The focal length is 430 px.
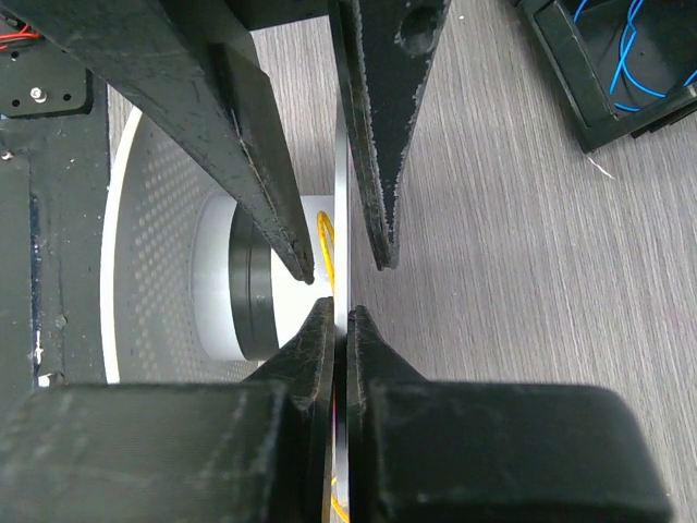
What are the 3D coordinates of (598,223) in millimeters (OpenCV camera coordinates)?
(184, -28, 314)

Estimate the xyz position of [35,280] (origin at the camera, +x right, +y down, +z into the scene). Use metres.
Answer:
(-0.237, 0.015, 0.318)

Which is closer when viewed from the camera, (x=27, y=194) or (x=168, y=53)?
(x=168, y=53)

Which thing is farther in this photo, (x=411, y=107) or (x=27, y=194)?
(x=27, y=194)

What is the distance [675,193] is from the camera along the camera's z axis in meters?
0.315

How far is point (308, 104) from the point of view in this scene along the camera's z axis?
0.330 meters

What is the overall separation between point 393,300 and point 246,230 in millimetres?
154

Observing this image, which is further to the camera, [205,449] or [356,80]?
[356,80]

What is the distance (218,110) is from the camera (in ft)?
0.278

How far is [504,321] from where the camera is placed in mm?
307

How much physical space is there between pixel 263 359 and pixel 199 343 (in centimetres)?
2.9

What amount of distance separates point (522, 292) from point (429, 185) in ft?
0.339

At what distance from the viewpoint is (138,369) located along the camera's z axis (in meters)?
0.134

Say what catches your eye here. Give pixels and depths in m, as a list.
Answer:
- hub [251, 294]: 0.179 m

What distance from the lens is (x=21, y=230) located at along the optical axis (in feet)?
1.053

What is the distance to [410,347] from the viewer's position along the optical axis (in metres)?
0.307

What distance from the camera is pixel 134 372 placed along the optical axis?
131 millimetres

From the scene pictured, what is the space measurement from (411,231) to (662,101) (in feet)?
0.567
